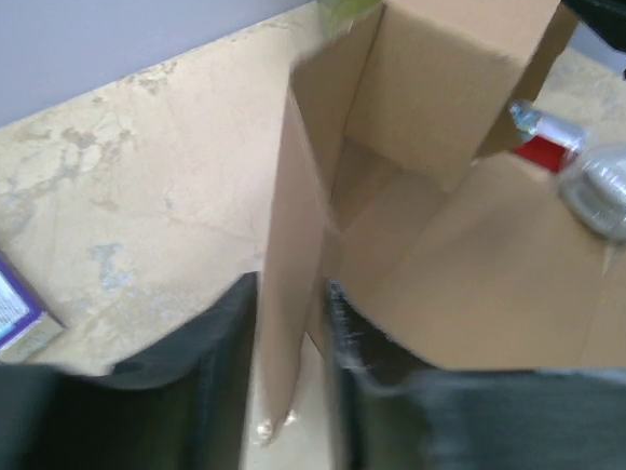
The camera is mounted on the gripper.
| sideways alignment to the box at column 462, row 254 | right by 6.6 inches |
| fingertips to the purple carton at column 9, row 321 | 12.4 inches |
